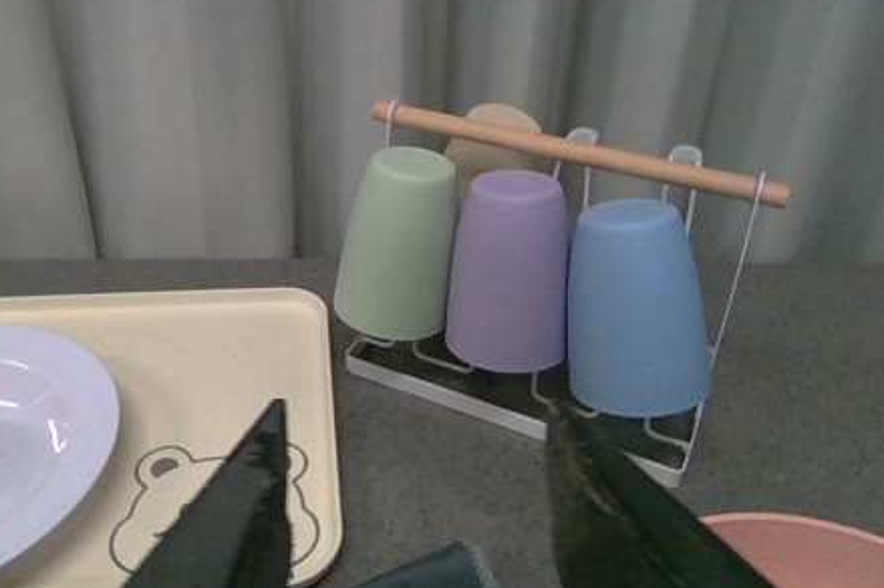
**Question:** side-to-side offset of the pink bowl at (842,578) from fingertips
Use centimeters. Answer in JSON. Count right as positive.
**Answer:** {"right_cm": 19.9}

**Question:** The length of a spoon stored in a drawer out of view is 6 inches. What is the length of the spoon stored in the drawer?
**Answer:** 6 inches

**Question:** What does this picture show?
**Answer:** It shows upside-down cups on a rack on a dark surface, beside a cream tray holding a pale plate or bowl, with dark gripper fingers in the foreground.

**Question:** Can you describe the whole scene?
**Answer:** Several colored cups hang upside down on a white wire rack with a wooden bar, standing in front of a pale grey curtain. To the left is a cream tray with a cartoon bear face and a pale lavender dish on it, and part of a pink item shows at the lower right. Two dark gripper fingers reach in from the bottom.

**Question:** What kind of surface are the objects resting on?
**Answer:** They are resting on a dark grey, speckled surface.

